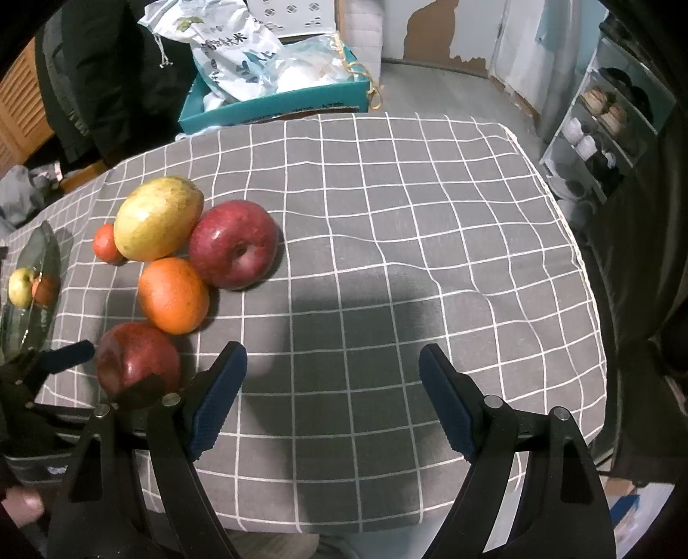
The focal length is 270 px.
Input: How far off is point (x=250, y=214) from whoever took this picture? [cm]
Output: Around 18.3 centimetres
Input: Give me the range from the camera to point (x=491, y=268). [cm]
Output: Around 20.5 centimetres
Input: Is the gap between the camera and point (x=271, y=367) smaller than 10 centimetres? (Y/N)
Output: N
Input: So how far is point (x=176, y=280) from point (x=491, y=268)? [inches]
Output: Around 10.1 inches
